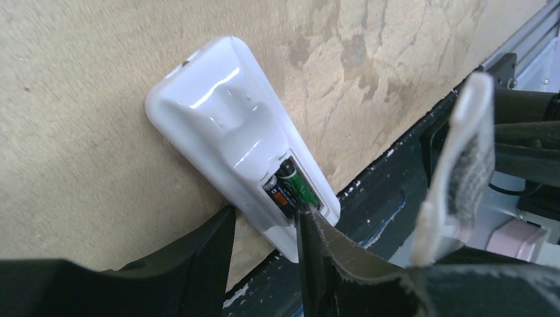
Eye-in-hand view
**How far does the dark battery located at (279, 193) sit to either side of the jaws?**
0.5 cm to the right

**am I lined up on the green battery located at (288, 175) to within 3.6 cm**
yep

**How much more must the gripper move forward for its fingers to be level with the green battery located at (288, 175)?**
around 0.9 cm

